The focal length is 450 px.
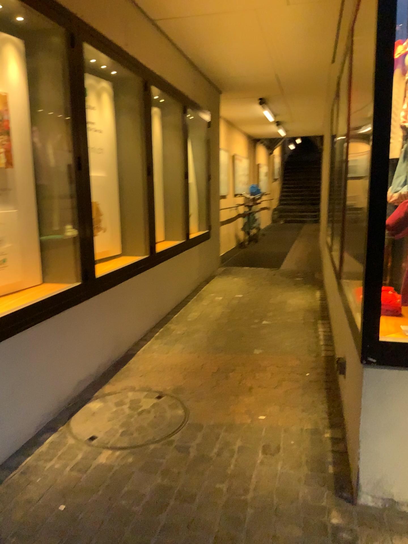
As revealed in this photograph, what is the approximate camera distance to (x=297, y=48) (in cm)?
442

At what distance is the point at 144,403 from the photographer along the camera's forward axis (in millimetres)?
2643

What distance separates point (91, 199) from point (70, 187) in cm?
100

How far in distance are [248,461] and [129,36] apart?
3120mm

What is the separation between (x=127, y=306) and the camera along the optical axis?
363 cm

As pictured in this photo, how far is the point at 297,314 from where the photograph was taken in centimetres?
443

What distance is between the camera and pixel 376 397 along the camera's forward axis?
65.3 inches

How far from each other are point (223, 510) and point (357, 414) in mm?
639

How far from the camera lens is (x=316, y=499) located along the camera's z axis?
1813 mm

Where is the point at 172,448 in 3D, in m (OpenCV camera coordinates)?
(-0.15, 0.88, 2.18)

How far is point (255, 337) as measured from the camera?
3768 mm

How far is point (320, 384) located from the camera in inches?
113

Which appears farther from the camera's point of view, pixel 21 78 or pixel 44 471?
pixel 21 78

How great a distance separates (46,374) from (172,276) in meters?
2.45

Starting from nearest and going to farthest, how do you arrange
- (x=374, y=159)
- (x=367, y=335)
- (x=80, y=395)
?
(x=374, y=159), (x=367, y=335), (x=80, y=395)

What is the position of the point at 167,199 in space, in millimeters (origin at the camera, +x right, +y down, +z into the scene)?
(-371, -698, 4750)

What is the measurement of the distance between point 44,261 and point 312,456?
74.1 inches

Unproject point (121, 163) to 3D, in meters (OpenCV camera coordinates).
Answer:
(-0.69, -0.86, 3.79)

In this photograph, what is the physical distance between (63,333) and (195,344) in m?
1.26

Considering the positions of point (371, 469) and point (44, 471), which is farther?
point (44, 471)

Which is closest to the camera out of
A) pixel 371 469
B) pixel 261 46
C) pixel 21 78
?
pixel 371 469

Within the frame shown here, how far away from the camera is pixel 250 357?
3.36m
